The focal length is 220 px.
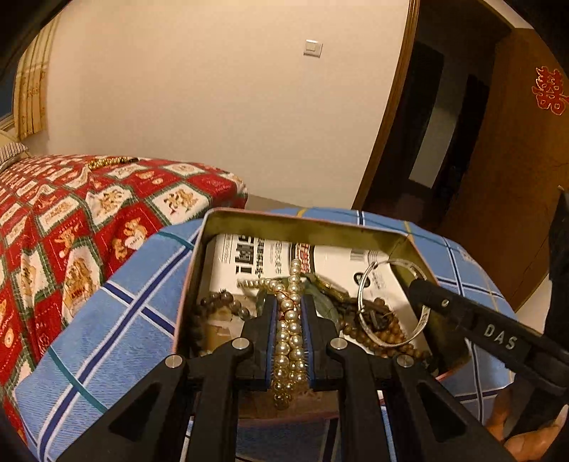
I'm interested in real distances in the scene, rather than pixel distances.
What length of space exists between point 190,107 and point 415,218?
89.58 inches

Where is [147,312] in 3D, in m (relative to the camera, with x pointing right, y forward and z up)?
(-0.099, 0.128, -0.048)

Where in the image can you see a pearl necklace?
(290, 331)

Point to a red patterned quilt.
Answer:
[89, 213]

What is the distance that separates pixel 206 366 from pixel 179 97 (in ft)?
4.682

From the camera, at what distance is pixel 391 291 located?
201mm

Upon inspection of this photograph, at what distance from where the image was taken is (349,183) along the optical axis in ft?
3.973

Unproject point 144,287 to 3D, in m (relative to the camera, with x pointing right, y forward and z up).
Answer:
(-0.109, 0.140, -0.033)

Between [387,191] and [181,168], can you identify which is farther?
[387,191]

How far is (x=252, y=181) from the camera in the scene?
1.285 m

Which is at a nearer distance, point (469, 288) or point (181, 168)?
point (469, 288)

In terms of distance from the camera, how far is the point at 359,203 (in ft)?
4.191

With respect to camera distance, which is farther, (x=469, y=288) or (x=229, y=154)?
(x=229, y=154)

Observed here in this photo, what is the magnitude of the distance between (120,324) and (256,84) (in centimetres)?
121.1

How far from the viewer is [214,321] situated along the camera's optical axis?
14.3 cm

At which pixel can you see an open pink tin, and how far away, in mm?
(299, 221), 188 mm

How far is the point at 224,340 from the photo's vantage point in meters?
0.134

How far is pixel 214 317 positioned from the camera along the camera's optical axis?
0.146m

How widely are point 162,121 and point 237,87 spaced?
548 mm

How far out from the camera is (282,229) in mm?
192
